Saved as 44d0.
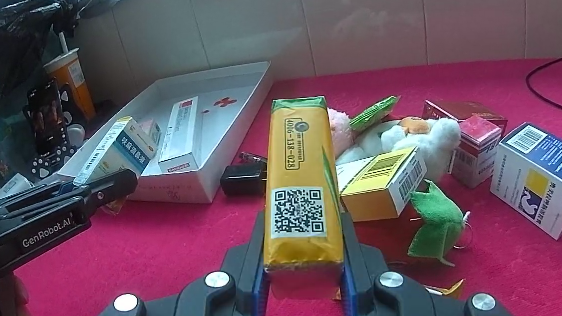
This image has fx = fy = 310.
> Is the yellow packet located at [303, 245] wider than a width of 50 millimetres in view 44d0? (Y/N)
N
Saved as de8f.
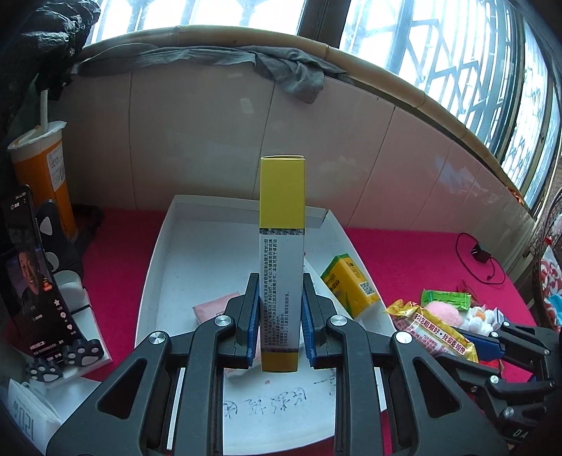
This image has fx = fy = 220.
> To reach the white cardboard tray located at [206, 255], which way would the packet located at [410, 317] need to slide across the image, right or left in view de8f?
left
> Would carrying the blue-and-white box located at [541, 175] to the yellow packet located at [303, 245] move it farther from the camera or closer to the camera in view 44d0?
closer
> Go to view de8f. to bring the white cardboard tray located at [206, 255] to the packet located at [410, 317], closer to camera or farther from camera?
closer
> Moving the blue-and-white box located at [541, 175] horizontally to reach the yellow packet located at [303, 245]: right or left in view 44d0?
left
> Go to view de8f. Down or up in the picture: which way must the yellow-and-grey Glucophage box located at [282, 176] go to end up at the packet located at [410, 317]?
down
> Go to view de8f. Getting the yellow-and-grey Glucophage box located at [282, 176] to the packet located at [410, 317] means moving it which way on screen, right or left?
right
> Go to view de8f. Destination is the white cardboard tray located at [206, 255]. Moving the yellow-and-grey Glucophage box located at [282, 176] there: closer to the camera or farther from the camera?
farther
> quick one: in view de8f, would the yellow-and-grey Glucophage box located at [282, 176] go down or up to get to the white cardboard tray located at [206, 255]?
down
